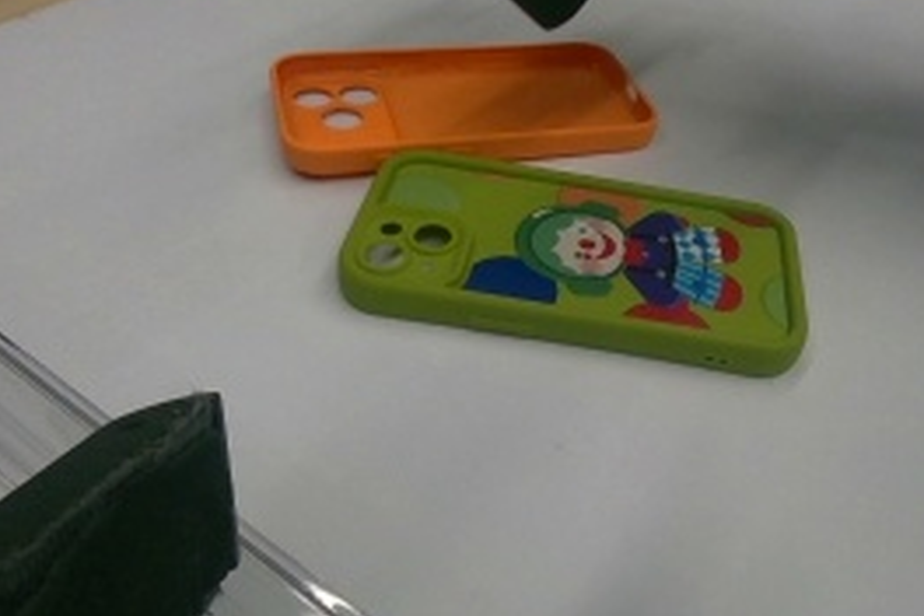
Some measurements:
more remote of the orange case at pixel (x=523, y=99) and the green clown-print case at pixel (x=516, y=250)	the orange case
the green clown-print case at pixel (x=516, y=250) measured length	149 mm
